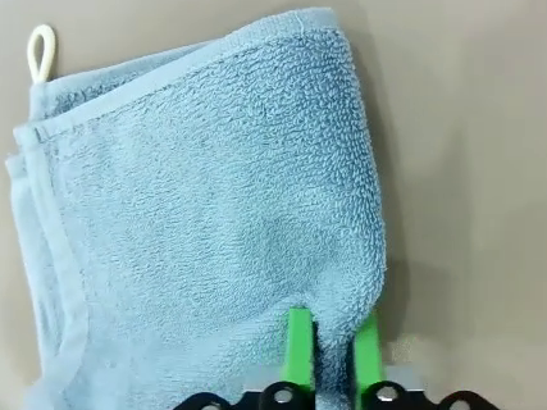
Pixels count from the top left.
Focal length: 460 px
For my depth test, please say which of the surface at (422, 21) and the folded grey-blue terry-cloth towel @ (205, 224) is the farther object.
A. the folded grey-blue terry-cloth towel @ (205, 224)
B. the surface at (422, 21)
A
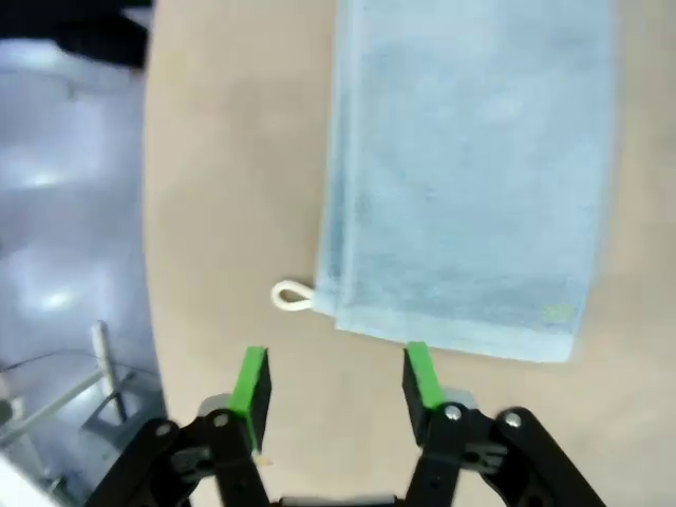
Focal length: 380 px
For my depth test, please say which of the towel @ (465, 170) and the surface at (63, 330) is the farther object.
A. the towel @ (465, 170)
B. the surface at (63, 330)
B
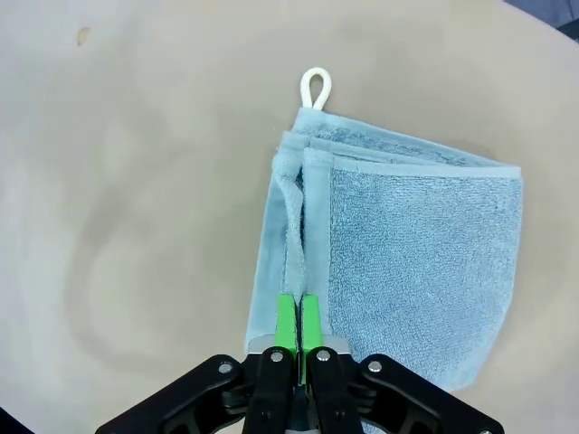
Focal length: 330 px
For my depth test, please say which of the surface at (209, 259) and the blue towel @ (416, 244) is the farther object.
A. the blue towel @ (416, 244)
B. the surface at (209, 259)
B
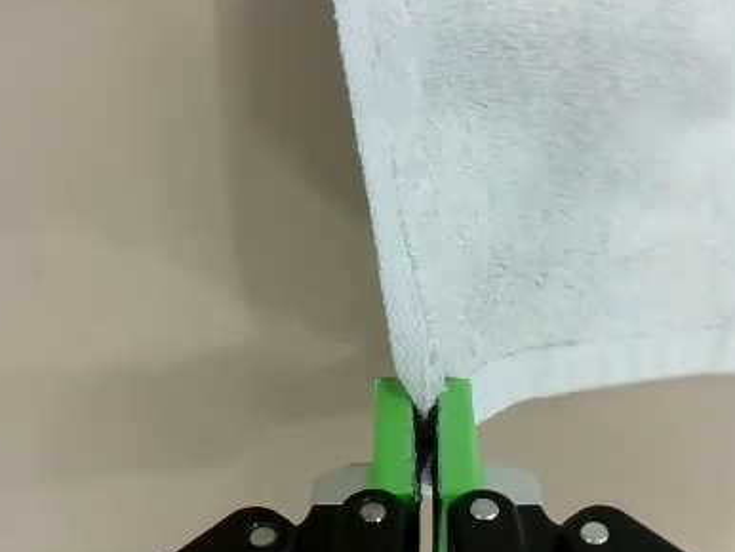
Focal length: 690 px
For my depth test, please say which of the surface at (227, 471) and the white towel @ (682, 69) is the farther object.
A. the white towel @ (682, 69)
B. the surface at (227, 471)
B
